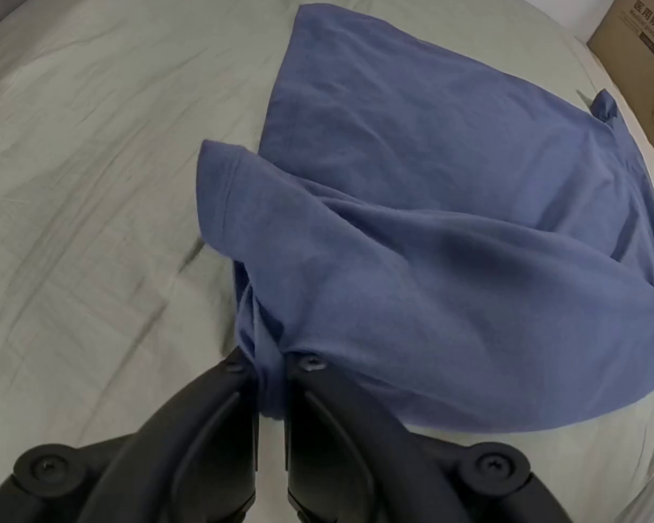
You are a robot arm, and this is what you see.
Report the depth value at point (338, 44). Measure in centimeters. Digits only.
22.3

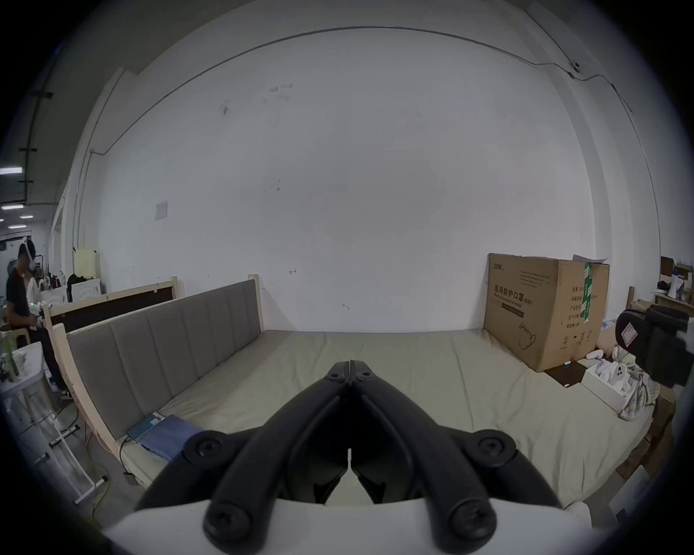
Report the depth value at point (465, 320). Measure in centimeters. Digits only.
118.8

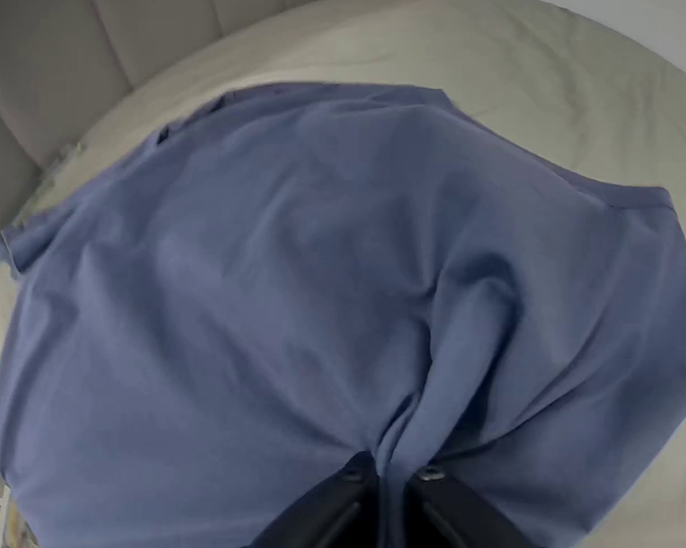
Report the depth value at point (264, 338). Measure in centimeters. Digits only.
13.6

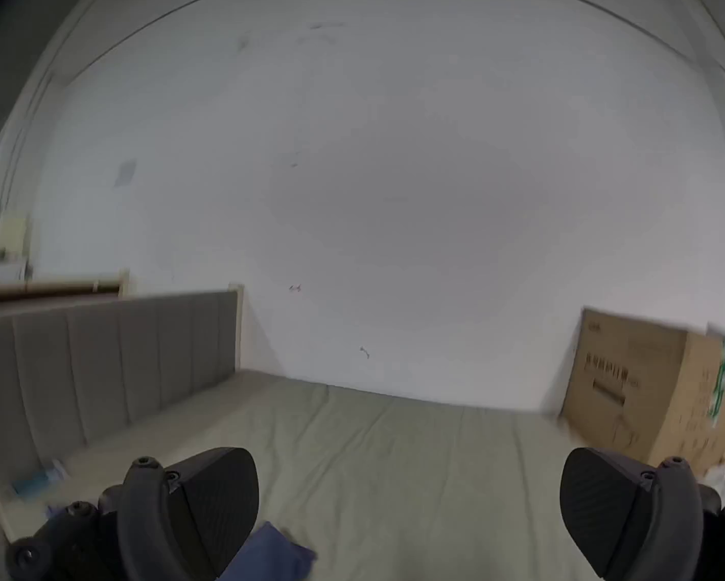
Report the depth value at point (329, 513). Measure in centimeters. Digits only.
45.9

